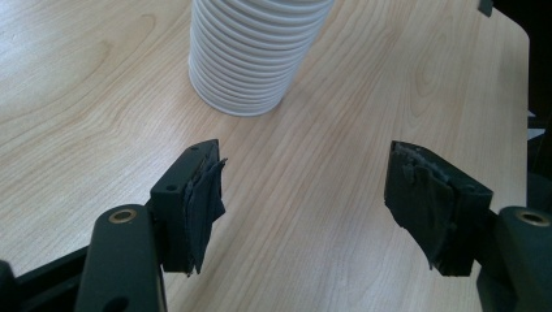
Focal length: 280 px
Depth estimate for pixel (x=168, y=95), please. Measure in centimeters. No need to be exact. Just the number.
19
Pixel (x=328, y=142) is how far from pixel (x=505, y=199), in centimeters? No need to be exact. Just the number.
17
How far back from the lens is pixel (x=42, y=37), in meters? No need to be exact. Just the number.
0.18
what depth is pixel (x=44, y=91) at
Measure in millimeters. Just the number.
164
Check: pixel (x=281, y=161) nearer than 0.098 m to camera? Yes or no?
no
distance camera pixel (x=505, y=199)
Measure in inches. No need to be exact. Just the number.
10
